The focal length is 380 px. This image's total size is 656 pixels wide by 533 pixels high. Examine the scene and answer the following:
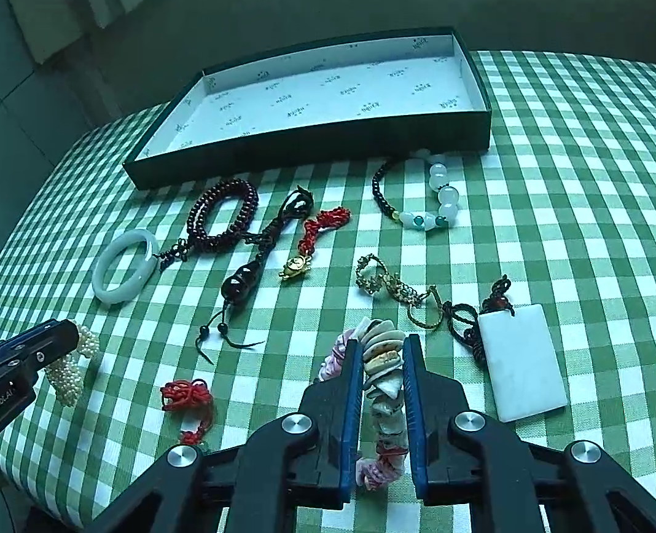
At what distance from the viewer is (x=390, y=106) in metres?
0.324

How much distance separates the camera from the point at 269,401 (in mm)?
187

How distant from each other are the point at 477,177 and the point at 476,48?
1.613 ft

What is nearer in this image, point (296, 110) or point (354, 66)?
point (296, 110)

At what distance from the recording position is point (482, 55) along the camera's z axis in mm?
364

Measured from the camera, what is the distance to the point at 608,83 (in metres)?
0.291

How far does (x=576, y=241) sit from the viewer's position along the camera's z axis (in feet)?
0.637

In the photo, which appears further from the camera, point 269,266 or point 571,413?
point 269,266

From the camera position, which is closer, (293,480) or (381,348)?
(293,480)

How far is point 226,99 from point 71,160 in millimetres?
289

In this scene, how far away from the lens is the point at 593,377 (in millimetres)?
146

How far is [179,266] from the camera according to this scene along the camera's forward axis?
264 millimetres

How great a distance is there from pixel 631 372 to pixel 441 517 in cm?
12.0

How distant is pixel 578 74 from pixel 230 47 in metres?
0.624

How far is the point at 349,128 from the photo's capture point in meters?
0.263

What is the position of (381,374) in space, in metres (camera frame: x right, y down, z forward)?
(0.015, 0.033, 0.110)

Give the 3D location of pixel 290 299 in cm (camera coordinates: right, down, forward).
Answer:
(-2.2, 2.0, 22.2)
